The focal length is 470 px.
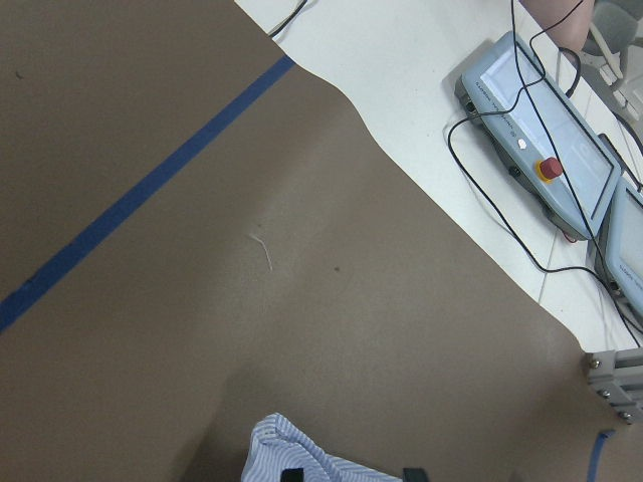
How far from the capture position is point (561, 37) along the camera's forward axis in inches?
35.86

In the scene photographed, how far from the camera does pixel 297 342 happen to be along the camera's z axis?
27.7 centimetres

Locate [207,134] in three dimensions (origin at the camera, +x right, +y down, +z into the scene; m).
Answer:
(-0.072, -0.069, 0.292)

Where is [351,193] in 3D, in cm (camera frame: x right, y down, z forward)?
(2.1, -3.7, 34.0)

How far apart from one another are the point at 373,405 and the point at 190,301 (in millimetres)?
130

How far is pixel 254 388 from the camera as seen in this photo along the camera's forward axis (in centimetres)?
25.4

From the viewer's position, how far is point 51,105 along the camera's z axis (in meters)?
0.247

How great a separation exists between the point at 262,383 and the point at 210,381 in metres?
0.030

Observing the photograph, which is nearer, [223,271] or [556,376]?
[223,271]

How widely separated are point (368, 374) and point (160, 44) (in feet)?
0.812

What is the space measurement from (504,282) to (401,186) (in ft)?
0.411

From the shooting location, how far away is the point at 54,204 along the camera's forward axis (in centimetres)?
23.2

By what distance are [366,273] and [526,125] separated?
0.465 metres

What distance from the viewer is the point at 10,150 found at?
0.229 metres

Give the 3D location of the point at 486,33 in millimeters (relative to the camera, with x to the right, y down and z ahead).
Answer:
(270, -345, 766)

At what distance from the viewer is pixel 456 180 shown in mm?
589

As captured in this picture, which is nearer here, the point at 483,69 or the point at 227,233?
the point at 227,233

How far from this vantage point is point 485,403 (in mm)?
342

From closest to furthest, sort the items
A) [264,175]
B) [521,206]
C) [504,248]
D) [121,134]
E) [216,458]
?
[216,458]
[121,134]
[264,175]
[504,248]
[521,206]

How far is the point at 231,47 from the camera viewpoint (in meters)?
0.327

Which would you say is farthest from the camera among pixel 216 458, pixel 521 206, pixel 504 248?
pixel 521 206

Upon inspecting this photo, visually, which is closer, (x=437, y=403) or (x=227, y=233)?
(x=227, y=233)

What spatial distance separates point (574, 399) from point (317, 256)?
266mm
